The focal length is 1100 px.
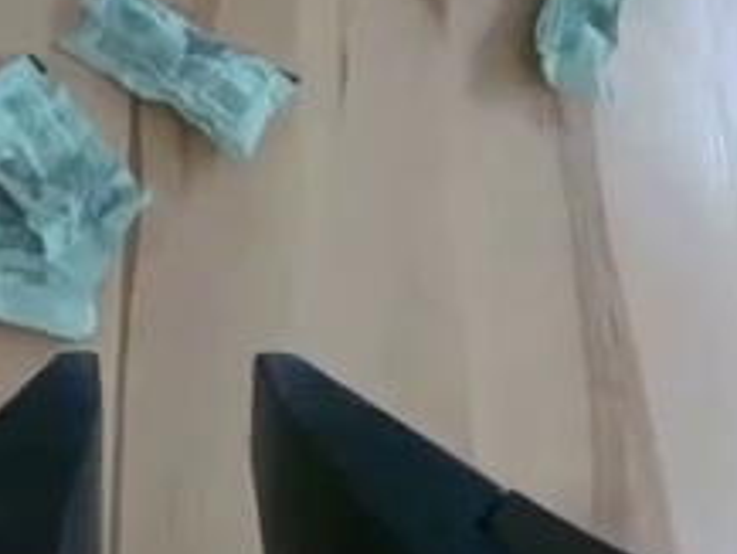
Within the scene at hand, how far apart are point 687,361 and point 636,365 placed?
1.6 cm

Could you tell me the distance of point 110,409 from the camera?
0.23m

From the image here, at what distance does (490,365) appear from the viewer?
0.28 metres

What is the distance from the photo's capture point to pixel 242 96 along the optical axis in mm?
259

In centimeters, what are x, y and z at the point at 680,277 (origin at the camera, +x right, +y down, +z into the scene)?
(7.9, -0.1, 32.2)

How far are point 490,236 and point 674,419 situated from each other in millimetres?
65

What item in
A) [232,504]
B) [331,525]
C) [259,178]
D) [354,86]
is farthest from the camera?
[354,86]

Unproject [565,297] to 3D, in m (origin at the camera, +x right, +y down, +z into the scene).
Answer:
(0.047, 0.005, 0.302)

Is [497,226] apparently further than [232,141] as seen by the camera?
Yes

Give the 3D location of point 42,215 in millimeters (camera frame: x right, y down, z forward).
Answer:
(-69, -13, 230)

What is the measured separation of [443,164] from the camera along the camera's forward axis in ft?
0.97

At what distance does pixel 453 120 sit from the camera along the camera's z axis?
0.30m

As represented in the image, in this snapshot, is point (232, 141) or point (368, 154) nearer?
point (232, 141)

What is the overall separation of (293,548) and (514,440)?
0.19m

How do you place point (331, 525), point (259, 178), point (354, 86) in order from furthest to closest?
point (354, 86), point (259, 178), point (331, 525)

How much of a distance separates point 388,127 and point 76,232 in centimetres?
9.2

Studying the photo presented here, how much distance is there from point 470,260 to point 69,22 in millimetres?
115

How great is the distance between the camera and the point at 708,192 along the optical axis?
0.34m

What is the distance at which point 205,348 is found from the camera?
0.25 m

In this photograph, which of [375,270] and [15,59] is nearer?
[15,59]

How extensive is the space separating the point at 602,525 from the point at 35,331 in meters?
0.14

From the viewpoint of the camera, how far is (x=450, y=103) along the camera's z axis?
302 millimetres

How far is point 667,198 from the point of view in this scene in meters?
0.33
